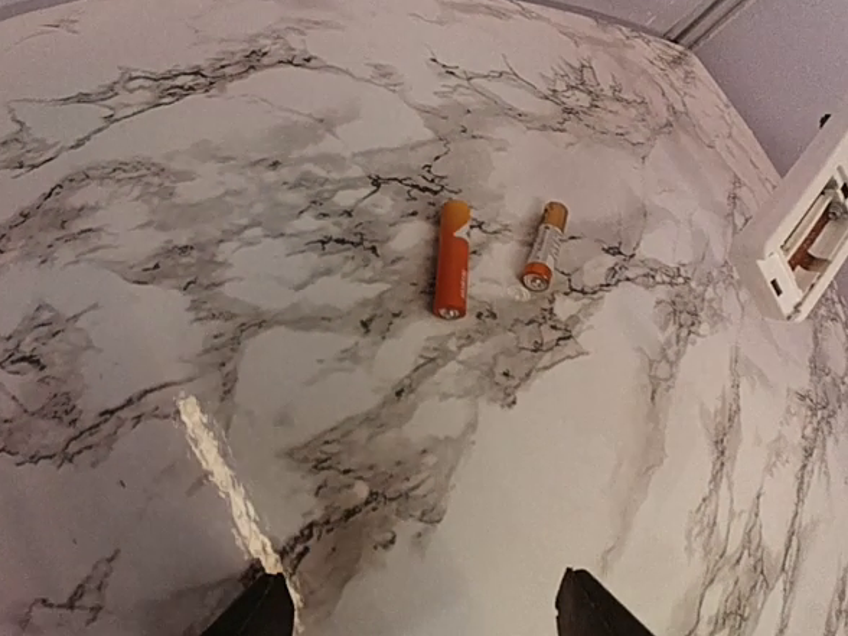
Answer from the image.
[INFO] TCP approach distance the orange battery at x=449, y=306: 77 millimeters
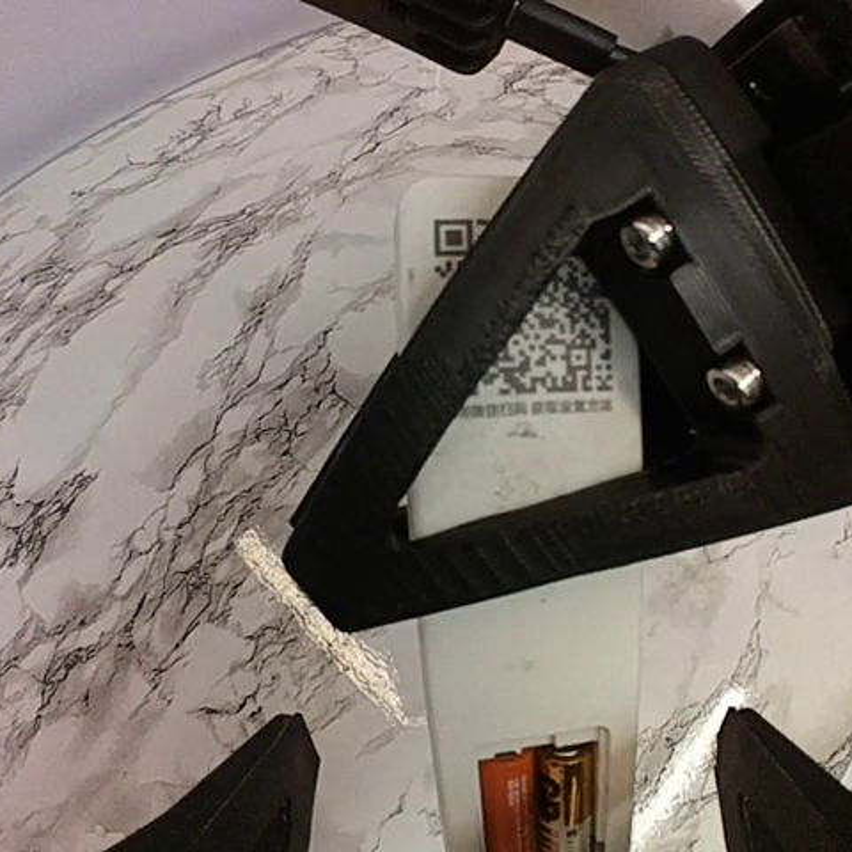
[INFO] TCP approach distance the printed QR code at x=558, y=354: 18 millimeters
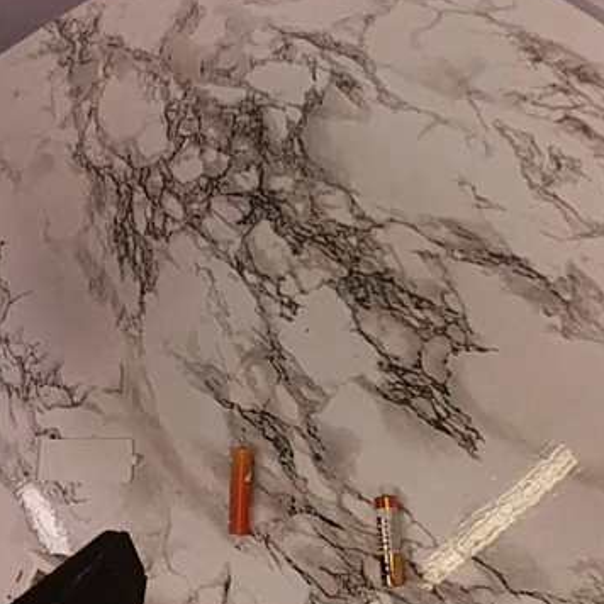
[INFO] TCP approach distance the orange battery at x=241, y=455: 144 millimeters
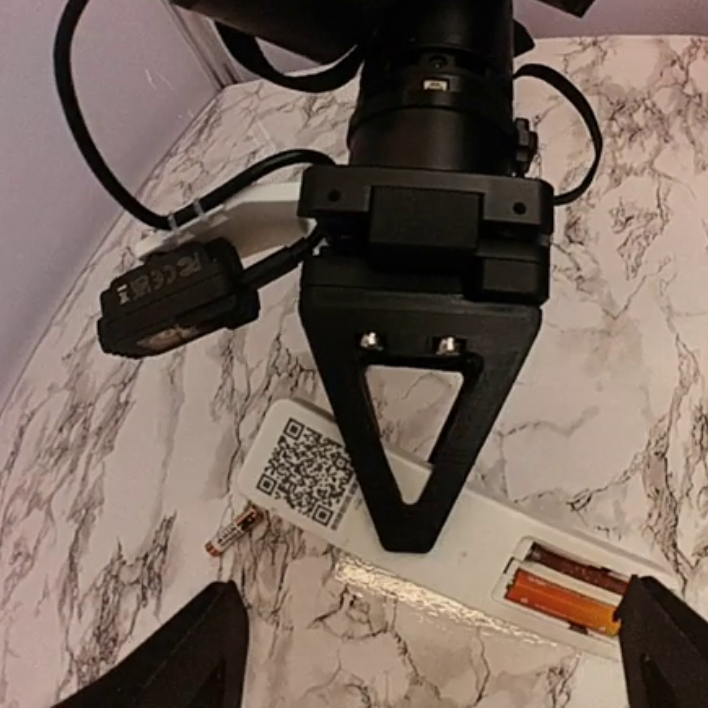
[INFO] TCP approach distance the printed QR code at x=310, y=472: 65 millimeters
